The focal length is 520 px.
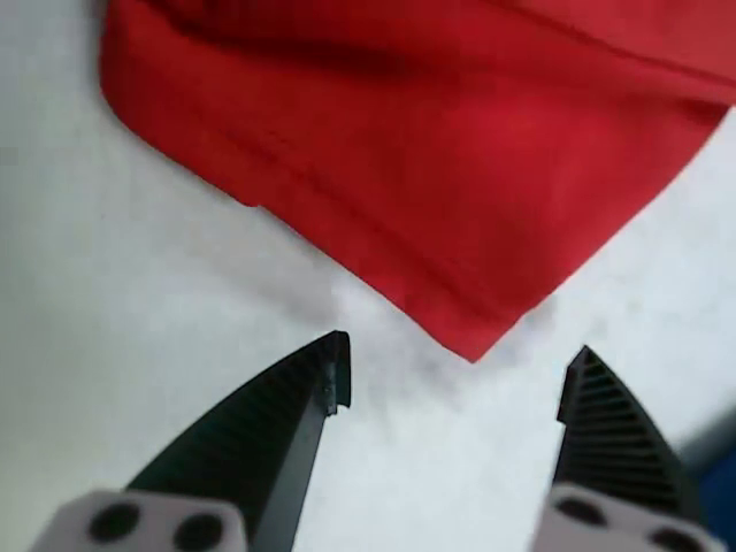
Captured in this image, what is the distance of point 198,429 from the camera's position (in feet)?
0.311

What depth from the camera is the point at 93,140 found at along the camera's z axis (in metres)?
0.118

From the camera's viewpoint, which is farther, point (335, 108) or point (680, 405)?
point (680, 405)

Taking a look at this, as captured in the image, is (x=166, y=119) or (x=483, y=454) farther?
(x=483, y=454)

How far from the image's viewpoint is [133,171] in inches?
4.72

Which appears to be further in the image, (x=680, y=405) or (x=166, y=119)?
(x=680, y=405)

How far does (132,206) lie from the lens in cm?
12.2

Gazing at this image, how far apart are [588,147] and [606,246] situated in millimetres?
24

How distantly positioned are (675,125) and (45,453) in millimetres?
181

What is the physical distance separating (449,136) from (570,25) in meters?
0.033

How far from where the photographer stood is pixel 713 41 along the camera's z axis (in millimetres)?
112

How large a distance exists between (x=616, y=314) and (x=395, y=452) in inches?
2.73

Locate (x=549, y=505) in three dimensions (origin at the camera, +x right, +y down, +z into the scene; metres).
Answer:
(0.025, 0.033, 0.075)

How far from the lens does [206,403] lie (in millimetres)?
139

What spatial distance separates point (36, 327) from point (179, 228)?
0.154ft

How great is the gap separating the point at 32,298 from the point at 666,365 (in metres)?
0.162

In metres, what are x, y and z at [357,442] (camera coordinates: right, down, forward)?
(-0.006, 0.046, 0.143)

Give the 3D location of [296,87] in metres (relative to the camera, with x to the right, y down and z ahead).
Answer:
(-0.018, -0.042, 0.115)

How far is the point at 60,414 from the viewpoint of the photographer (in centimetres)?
14.0

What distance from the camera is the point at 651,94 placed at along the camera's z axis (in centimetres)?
11.4

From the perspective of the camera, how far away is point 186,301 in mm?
130
